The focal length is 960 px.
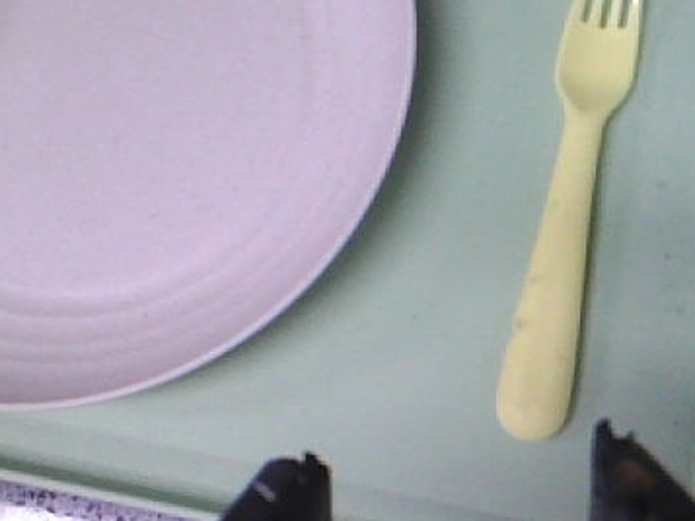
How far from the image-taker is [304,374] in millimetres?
305

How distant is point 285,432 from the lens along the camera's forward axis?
0.993 ft

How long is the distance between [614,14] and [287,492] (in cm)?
25.0

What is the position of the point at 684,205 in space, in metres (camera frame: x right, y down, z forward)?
(0.107, -0.018, 0.297)

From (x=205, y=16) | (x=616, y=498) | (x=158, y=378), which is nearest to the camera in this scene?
(x=616, y=498)

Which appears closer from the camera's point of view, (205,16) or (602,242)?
(602,242)

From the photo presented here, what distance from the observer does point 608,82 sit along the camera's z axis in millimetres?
305

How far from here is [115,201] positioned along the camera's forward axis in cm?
32.2

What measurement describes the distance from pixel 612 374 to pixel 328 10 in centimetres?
15.2

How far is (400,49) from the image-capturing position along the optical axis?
0.292 meters

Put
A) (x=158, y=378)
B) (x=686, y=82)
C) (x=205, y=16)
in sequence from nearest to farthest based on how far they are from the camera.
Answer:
(x=158, y=378), (x=686, y=82), (x=205, y=16)

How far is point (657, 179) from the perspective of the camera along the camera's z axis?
11.81 inches

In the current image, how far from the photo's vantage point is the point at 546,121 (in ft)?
1.014

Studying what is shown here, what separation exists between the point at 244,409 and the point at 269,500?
20.9 centimetres

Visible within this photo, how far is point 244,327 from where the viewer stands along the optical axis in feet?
0.930

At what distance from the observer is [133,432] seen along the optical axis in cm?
31.0

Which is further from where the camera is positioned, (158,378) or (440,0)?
(440,0)

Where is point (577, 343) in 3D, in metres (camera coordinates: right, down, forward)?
(0.071, 0.026, 0.292)

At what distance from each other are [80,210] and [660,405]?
0.195 meters

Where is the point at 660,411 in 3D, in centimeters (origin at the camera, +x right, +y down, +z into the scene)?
(9.5, 4.6, 28.5)

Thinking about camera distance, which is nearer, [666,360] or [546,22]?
[666,360]

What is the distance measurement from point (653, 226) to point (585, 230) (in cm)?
2.2

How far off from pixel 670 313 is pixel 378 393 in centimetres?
9.5
